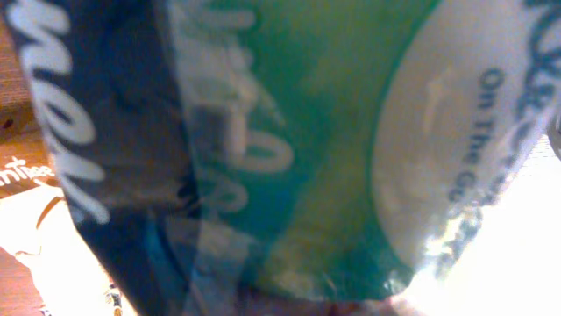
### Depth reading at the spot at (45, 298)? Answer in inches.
9.2 inches.

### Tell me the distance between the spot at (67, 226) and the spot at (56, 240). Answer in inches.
0.6 inches.

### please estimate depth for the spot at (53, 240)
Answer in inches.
8.3 inches.

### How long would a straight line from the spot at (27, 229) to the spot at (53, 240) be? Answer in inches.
0.7 inches.

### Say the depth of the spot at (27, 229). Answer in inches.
8.1 inches.

